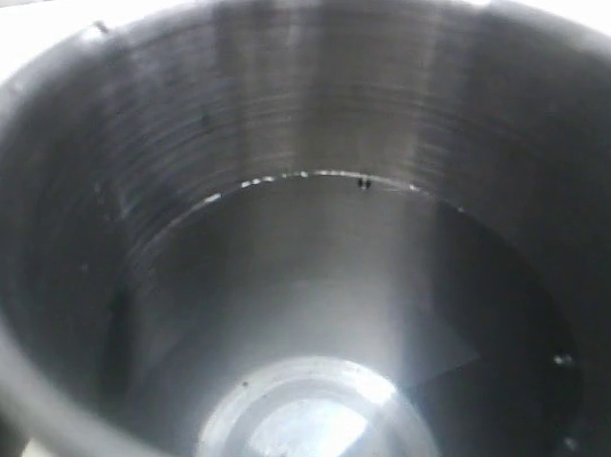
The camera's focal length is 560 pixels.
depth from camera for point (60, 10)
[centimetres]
around 37 centimeters
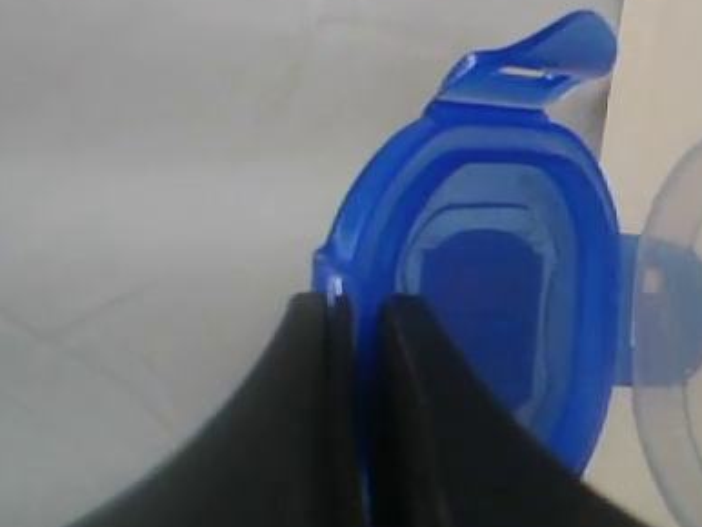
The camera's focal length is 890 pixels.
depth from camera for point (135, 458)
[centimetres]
around 52 centimeters
